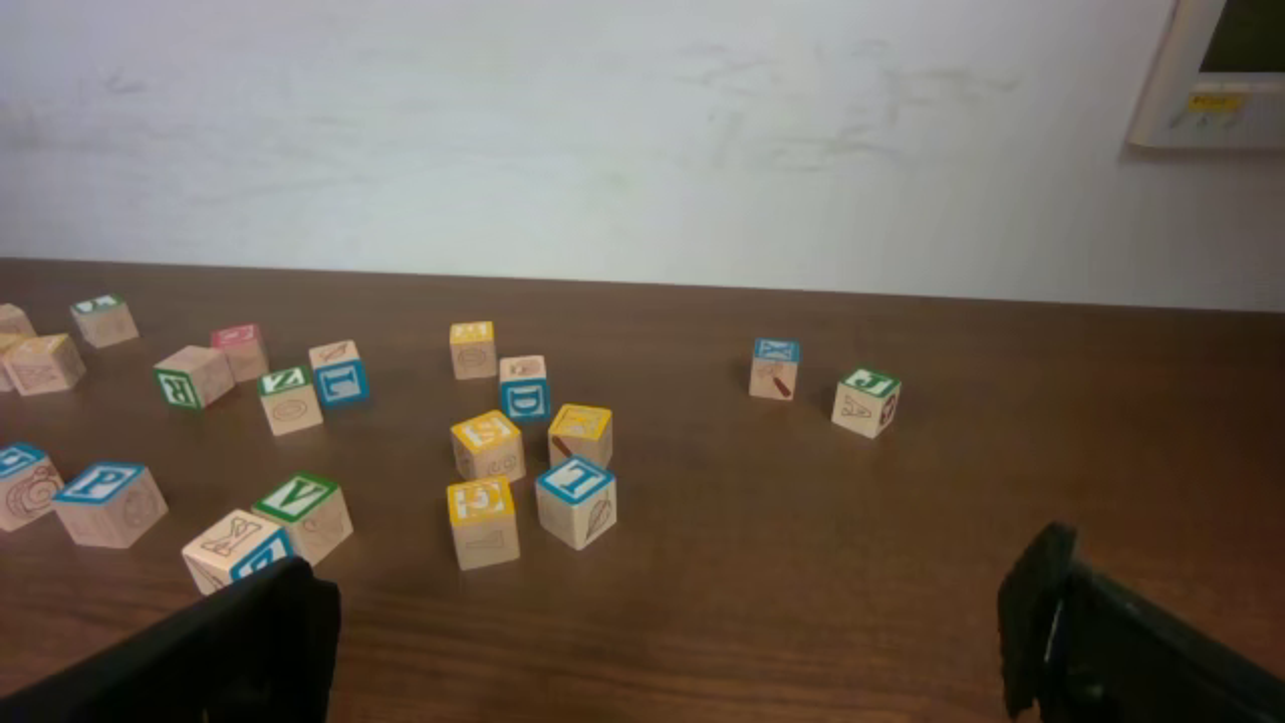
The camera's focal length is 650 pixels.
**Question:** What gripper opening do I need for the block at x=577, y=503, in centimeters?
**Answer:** 4.5 centimeters wide.

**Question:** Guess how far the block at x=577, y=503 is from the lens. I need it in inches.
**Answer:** 12.4 inches or so.

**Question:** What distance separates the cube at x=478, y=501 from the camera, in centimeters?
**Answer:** Maybe 31.8 centimeters.

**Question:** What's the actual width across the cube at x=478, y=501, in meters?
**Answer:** Around 0.029 meters across.

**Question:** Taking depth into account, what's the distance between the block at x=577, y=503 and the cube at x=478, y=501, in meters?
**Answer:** I'd say 0.048 meters.

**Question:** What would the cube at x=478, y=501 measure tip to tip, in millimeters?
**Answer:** close to 41 millimeters

